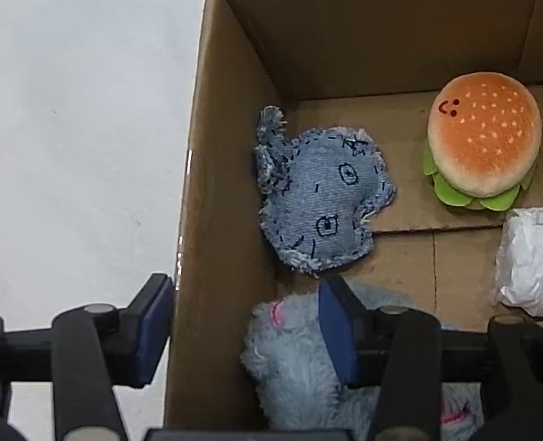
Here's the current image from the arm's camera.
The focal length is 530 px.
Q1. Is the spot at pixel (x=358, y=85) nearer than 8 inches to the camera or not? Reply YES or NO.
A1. NO.

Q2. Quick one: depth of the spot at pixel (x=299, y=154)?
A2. Depth: 8.8 inches.

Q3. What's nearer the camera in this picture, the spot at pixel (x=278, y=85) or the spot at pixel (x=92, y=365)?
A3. The nearer one is the spot at pixel (x=92, y=365).

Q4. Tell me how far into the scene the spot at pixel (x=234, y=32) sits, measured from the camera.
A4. Approximately 7.8 inches.

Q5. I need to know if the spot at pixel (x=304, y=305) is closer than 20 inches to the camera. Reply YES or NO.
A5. YES.

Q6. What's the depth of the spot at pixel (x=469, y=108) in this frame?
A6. It's 7.9 inches away.

